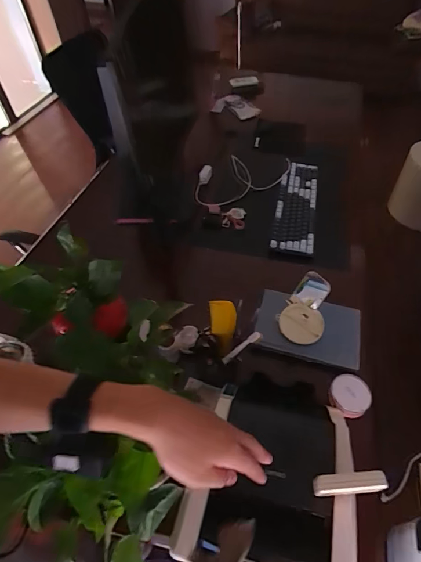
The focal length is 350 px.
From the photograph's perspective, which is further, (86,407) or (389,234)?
(389,234)

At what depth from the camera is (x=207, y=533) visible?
0.458 m

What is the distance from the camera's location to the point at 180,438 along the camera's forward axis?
0.348 metres

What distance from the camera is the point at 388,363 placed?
4.657 ft

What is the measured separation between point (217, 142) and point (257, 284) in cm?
75.1

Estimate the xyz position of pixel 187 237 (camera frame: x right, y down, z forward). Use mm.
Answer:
(-62, -133, 1018)

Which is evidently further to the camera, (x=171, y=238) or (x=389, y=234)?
(x=389, y=234)

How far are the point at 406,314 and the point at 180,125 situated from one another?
1.271m

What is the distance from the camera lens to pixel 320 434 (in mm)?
533

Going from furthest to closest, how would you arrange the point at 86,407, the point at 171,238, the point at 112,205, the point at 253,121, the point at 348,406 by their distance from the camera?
1. the point at 253,121
2. the point at 112,205
3. the point at 171,238
4. the point at 348,406
5. the point at 86,407

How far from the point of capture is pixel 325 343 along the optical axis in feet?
2.392

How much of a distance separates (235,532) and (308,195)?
2.944ft

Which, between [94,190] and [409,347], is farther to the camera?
[409,347]

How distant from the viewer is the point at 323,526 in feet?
1.567

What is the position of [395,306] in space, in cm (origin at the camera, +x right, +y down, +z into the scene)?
(82.2, 10.6, 145.3)

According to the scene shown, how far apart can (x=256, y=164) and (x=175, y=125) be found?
1.384 feet

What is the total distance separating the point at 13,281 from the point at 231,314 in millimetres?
364

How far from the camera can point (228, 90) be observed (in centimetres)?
154.1

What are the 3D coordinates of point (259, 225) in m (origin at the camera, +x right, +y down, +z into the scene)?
(0.152, -0.172, 1.025)

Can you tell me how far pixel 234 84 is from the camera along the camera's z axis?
58.28 inches

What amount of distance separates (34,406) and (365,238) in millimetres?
1638

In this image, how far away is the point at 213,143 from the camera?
1.399 meters

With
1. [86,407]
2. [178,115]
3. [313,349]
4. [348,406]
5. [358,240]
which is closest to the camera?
[86,407]
